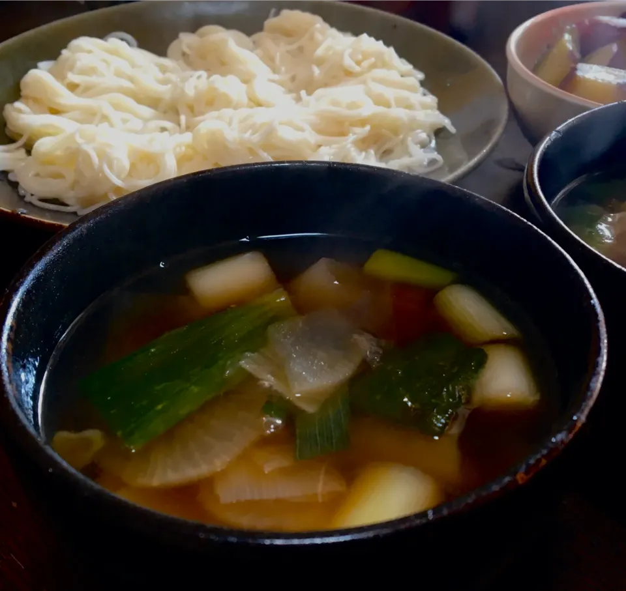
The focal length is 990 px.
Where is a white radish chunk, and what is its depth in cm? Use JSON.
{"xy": [199, 443], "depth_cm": 21.6}
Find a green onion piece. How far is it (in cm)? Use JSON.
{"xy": [180, 369], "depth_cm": 22.6}
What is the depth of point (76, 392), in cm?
22.8
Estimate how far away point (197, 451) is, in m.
0.215
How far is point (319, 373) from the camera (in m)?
0.231
